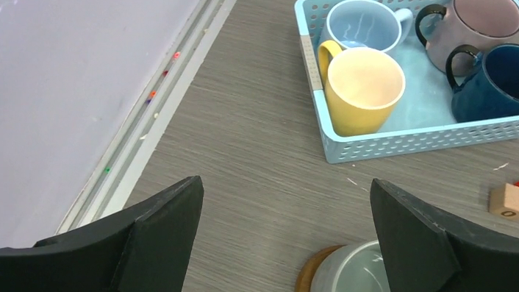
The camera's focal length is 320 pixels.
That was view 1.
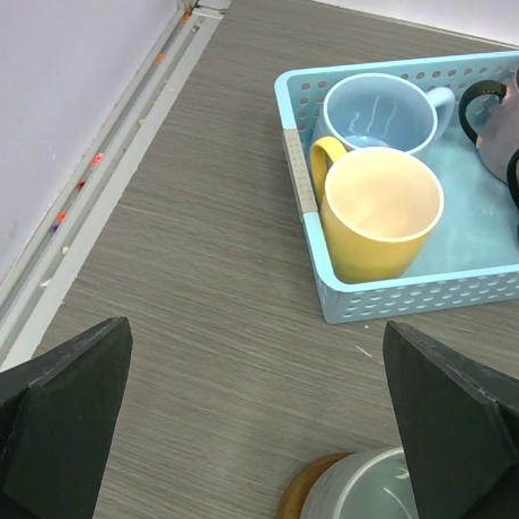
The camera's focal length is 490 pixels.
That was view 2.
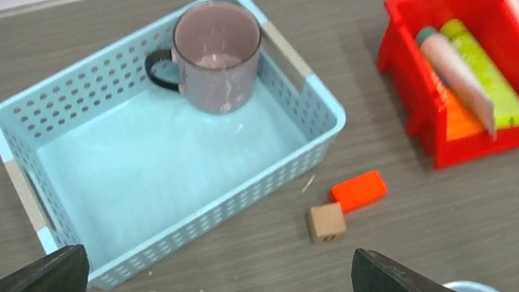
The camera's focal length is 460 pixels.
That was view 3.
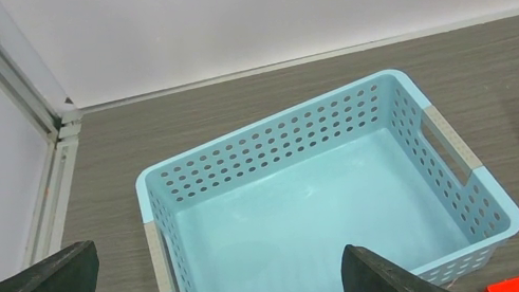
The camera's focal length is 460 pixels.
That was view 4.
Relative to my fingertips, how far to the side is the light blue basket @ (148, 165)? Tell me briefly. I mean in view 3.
For the light blue basket @ (148, 165): 8.2 cm left.

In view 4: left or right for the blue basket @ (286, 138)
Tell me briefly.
Pretty sure it's right.

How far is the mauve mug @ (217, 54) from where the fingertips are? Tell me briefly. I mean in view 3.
39.1 cm, roughly.

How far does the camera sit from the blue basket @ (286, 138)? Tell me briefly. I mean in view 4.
Estimated at 49.5 cm.

